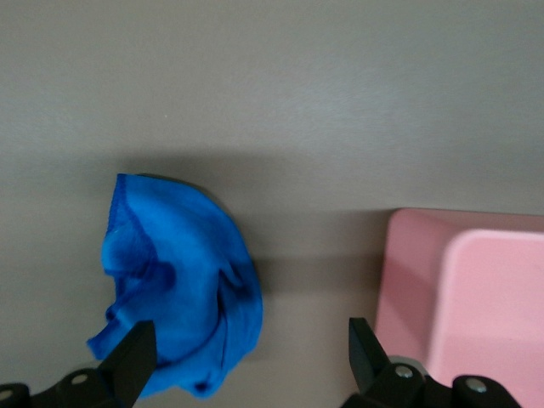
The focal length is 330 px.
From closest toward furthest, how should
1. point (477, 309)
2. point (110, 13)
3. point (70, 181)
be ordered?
1. point (110, 13)
2. point (70, 181)
3. point (477, 309)

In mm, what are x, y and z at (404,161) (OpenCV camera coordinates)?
(96, -32, 243)

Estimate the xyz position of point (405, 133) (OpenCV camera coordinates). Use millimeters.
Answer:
(95, -53, 238)

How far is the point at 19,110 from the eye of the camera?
0.23m

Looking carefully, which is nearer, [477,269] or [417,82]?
[417,82]

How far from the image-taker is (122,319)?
0.746 ft

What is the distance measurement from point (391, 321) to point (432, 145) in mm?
130

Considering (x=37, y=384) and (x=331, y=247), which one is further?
(x=37, y=384)

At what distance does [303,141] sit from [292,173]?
0.081 feet

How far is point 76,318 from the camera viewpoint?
0.868 ft

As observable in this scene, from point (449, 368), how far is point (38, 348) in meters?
0.34

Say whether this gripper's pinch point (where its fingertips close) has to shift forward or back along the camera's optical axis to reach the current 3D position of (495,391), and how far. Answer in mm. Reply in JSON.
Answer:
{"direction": "back", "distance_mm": 72}

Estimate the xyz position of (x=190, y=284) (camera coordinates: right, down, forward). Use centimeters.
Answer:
(-6.0, 5.7, 23.6)

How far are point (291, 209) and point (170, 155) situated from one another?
0.322 ft

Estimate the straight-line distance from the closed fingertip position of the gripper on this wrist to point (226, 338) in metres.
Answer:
0.09

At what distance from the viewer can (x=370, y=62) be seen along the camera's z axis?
22.9 centimetres

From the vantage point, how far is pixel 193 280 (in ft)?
0.77

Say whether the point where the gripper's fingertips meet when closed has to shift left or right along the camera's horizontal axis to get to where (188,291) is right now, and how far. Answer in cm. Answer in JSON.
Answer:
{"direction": "left", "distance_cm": 5.1}

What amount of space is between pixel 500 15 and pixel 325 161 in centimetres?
15.4

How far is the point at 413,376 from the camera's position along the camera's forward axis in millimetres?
101

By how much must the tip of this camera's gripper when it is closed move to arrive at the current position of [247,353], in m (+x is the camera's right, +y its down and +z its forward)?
(-0.011, 0.063, 0.108)

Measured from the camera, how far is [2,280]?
25.7cm

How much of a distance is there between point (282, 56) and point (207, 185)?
0.348 feet

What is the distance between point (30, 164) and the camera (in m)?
0.24

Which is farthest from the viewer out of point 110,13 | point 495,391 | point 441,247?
point 110,13

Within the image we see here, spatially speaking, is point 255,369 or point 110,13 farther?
point 255,369

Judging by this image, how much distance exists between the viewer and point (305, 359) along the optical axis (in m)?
0.28
